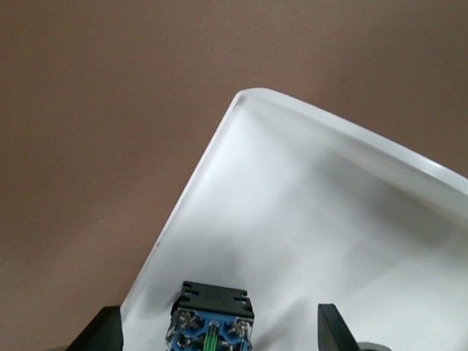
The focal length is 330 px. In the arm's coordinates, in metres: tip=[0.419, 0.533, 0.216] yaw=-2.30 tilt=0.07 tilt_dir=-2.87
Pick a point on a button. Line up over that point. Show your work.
Button: pixel (209, 340)
Spot straight below the gripper: (219, 310)
Gap right in the image ≈ -0.004 m
Gap up in the image ≈ -0.003 m
Image right, in the arm's axes = (cos(yaw), sin(yaw)) = (cos(-2.30), sin(-2.30)) = (-0.666, -0.746)
Image up, in the arm's axes = (-sin(yaw), cos(yaw)) = (0.746, -0.666)
Move = gap right * image right + gap up * image up = -0.004 * (-0.666, -0.746) + (-0.003) * (0.746, -0.666) = (0.000, 0.005) m
New position = tip + move = (0.419, 0.533) + (0.000, 0.005) = (0.419, 0.538) m
Length of the move = sqrt(0.000^2 + 0.005^2) = 0.005 m
Lined up before moving (within 0.02 m)? 0.005 < 0.02, so yes
